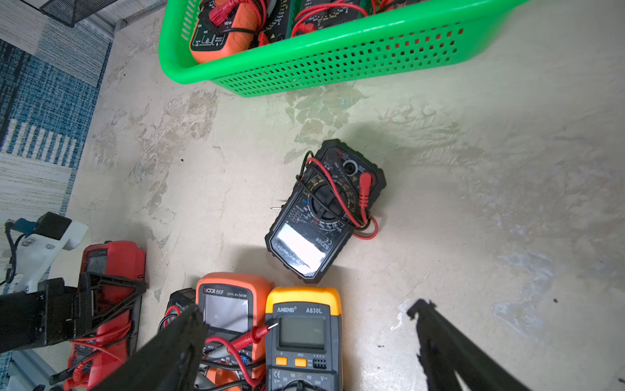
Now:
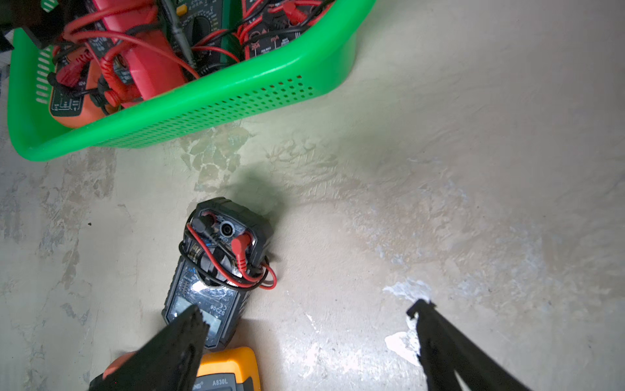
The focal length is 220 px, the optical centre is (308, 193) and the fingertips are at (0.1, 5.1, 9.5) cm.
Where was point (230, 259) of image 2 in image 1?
[347, 196]
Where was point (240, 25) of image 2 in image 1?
out of view
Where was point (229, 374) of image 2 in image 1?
[324, 305]
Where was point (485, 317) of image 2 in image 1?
[620, 301]
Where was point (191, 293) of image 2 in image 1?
[300, 222]
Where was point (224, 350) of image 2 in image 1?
[316, 285]
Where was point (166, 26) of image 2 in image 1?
out of view
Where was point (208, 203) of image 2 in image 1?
[335, 141]
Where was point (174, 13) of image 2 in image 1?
out of view
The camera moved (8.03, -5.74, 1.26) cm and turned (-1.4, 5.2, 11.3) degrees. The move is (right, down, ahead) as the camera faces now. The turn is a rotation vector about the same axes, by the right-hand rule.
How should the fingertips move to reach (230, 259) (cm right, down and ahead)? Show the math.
Match in image 1: (347, 196)
Lens distortion: small
With the camera's turn undone = (347, 196) rotated by (1.4, -5.2, -11.3) degrees = (326, 185)
Parallax in x = 326 - 230 = 96 px
Pixels from centre = 326 - 308 = 18 px
Depth = (focal length * move right - pixels from centre * move ahead) / parallax = (220 * 8.03 - 18 * 1.26) / 96 = (1766.6 - 22.68) / 96 = 1743.92 / 96 = 18.2 cm
Right of the camera ≈ -6.5 cm
Down from the camera ≈ 5.0 cm
From the fingertips = (right, down, depth) - fingertips = (-6.5, 5.0, 18.2) - (0.1, 5.1, 9.5) = (-6.6, -0.1, 8.7) cm
Between the fingers? no
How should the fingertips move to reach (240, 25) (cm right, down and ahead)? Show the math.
Match in image 1: out of view, so can't triangulate
Depth ≈ 20.0 cm
Right of the camera ≈ -6.2 cm
Down from the camera ≈ -14.3 cm
From the fingertips = (right, down, depth) - fingertips = (-6.2, -14.3, 20.0) - (0.1, 5.1, 9.5) = (-6.3, -19.4, 10.5) cm
Between the fingers? no
